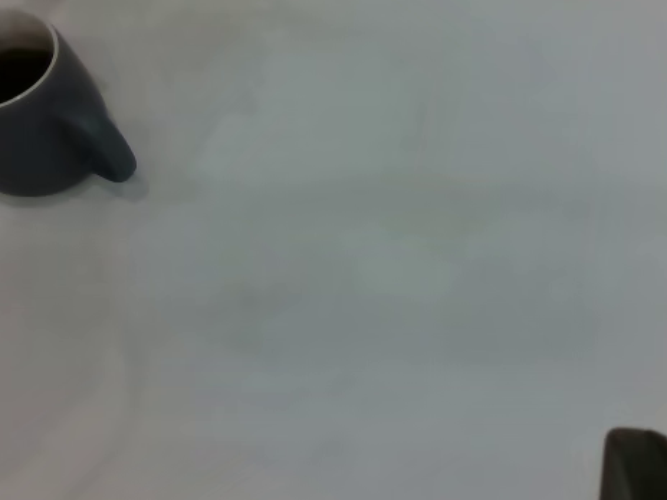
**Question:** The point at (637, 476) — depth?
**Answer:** The depth is 0.106 m.

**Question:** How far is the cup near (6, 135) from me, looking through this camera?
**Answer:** Roughly 0.512 m from the viewpoint.

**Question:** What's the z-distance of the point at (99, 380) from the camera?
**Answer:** The camera is 0.514 m from the point at (99, 380).

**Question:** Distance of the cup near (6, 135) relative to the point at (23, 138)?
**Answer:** 0.009 m or so.

